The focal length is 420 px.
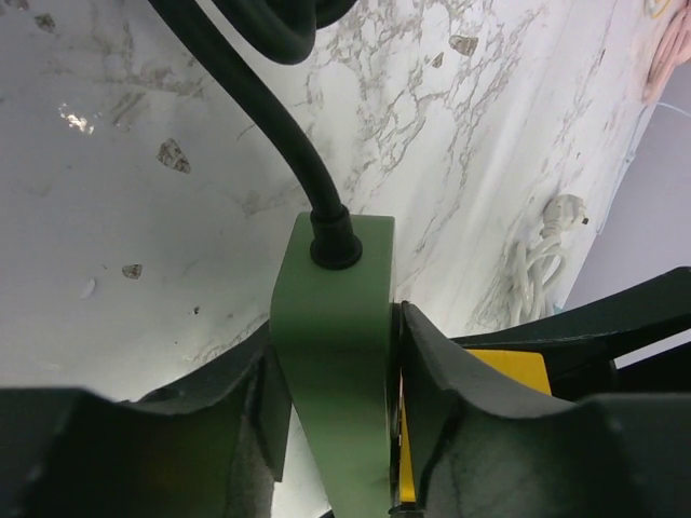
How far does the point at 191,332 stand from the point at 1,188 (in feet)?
0.228

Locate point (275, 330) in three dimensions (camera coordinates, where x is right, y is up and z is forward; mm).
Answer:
(-17, -16, 97)

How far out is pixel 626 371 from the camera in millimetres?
192

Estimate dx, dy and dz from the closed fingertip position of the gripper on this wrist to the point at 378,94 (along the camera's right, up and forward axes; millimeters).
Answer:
(12, 84, 16)

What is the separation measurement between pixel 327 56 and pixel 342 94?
0.59 inches

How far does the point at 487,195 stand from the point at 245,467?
257 millimetres

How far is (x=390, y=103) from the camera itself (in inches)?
6.80

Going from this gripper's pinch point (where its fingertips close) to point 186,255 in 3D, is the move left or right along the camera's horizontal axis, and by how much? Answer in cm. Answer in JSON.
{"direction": "left", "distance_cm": 4.9}

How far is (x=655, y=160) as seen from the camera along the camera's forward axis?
2.310 ft

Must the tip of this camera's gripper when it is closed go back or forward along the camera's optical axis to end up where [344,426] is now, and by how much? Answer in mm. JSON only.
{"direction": "back", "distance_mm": 22}

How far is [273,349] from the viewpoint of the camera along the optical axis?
0.100m

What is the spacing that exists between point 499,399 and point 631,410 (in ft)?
0.121

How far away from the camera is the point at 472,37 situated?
19.9cm

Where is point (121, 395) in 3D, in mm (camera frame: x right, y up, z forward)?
(-71, -42, 130)

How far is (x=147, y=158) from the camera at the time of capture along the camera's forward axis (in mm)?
108

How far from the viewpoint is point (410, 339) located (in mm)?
111

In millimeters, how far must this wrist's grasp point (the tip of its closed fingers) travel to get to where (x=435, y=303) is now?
154

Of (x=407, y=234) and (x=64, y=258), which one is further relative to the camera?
(x=407, y=234)

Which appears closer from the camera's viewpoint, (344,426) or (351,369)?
(351,369)

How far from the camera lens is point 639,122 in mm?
594

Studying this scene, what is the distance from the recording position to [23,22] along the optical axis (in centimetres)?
8.1

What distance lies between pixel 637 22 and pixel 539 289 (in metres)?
0.273

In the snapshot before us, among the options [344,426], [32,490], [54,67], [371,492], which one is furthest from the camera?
[371,492]

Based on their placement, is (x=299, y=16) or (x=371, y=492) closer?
(x=299, y=16)

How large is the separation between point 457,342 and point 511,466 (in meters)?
0.142

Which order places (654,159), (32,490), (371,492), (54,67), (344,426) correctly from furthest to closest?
(654,159) → (371,492) → (344,426) → (54,67) → (32,490)

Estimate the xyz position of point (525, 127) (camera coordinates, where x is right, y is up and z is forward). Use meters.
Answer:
(0.120, 0.092, 0.290)
